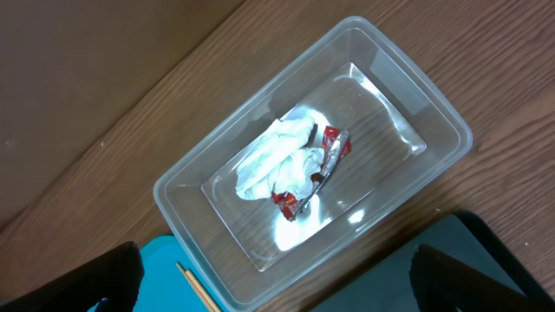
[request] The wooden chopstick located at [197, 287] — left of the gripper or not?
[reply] Yes.
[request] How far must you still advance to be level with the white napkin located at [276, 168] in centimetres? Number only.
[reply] 26
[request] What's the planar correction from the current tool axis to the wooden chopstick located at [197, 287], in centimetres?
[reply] 12 to the left / 28 down
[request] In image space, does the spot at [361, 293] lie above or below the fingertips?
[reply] Below.
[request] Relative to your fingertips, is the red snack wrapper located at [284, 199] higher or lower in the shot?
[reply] Higher.
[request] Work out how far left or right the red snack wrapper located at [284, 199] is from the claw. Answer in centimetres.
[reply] 1 to the right
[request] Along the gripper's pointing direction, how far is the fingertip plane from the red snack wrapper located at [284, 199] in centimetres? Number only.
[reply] 24
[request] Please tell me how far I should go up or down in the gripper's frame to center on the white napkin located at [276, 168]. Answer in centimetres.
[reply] 10 down
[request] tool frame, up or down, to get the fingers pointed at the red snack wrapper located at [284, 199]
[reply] down
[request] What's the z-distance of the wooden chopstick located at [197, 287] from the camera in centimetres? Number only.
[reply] 42
